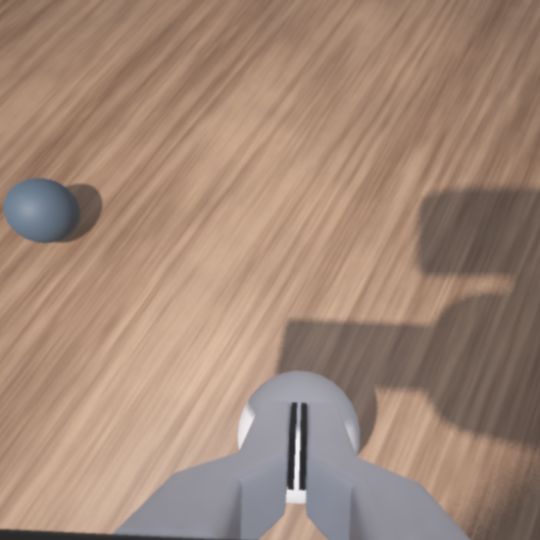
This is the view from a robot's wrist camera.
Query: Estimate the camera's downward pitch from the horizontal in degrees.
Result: 68°
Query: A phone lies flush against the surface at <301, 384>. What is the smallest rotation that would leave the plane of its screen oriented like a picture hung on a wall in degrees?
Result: 41°
